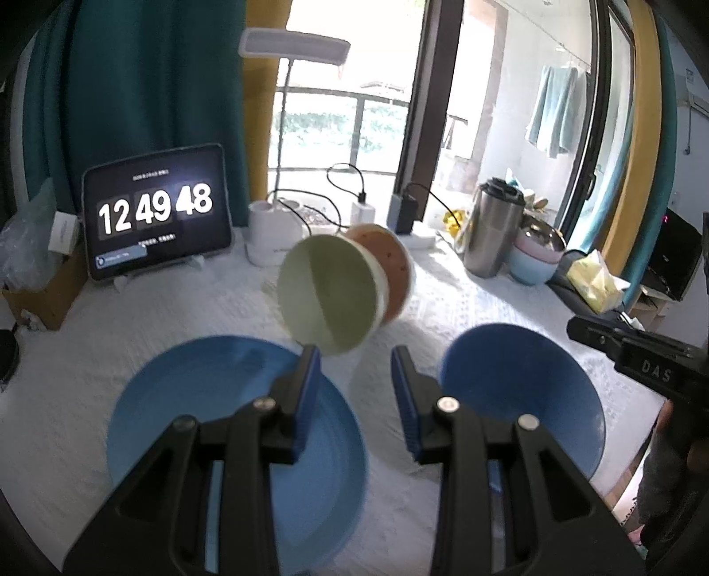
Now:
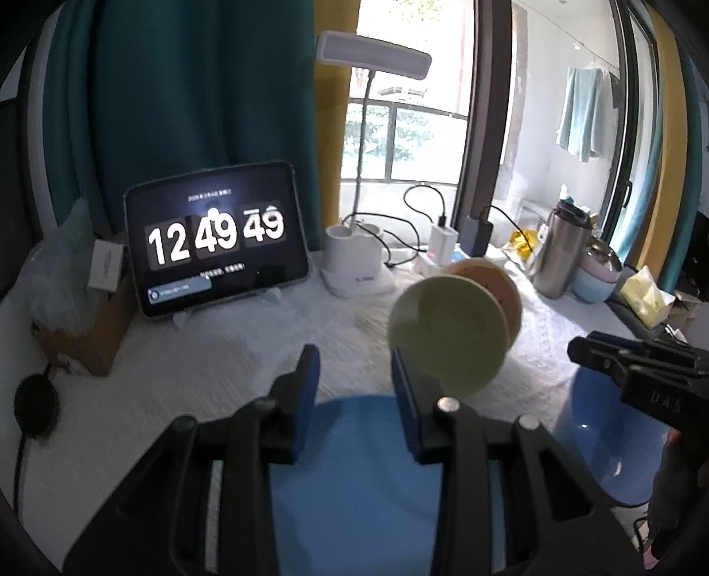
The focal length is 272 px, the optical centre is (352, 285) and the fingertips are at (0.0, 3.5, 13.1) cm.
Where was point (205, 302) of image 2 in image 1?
[142, 268]
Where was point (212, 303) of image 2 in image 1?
[147, 269]
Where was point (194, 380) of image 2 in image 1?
[121, 331]
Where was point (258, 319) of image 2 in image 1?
[180, 282]
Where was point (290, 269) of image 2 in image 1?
[215, 240]
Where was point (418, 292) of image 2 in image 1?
[303, 253]
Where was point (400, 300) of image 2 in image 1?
[286, 261]
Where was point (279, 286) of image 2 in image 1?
[204, 254]
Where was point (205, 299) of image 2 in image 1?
[142, 265]
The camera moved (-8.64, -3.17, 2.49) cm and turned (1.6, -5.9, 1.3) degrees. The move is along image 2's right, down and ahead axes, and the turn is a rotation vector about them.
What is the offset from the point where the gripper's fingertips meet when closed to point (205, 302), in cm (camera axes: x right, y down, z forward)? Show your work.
Match in image 1: (142, 268)
Lens distortion: too large to triangulate
Depth ≈ 31.5 cm
Right of the camera ≈ -19.0 cm
Down from the camera ≈ 2.1 cm
Offset = (right, down, depth) - fingertips = (-19.0, 2.1, 31.5) - (0.0, 3.5, 13.1) = (-19.0, -1.4, 18.4) cm
Between the fingers? no
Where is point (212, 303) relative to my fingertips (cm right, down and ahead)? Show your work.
Match in image 1: (147, 269)
Lens distortion: too large to triangulate
Depth ≈ 32.1 cm
Right of the camera ≈ -18.4 cm
Down from the camera ≈ 2.3 cm
Offset = (right, down, depth) - fingertips = (-18.4, 2.3, 32.1) - (0.0, 3.5, 13.1) = (-18.4, -1.2, 19.0) cm
Between the fingers? no
